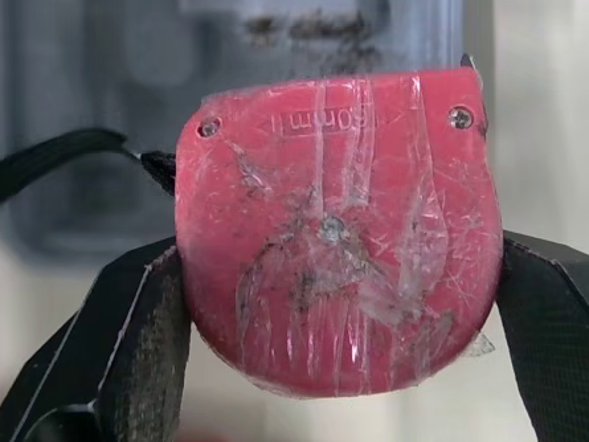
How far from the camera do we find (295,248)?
3.43 inches

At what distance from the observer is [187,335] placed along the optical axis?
0.09m

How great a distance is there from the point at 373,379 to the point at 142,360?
38mm

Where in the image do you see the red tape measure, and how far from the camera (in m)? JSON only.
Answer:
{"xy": [336, 252], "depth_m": 0.087}

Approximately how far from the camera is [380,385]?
0.09m

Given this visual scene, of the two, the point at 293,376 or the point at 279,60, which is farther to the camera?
the point at 279,60

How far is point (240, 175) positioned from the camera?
9.0 cm

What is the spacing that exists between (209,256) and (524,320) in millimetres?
54

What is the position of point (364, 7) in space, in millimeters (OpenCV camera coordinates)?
(19, -58, 139)

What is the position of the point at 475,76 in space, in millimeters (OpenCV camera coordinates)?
(33, -27, 95)

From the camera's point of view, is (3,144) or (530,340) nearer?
(530,340)

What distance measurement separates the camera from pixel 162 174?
122 mm

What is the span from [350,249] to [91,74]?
3.68 inches

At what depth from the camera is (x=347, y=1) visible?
0.14 meters

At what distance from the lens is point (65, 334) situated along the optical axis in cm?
6.5

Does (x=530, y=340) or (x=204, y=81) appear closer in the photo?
(x=530, y=340)

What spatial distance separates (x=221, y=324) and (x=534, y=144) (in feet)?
0.35

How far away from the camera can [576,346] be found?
0.224 feet
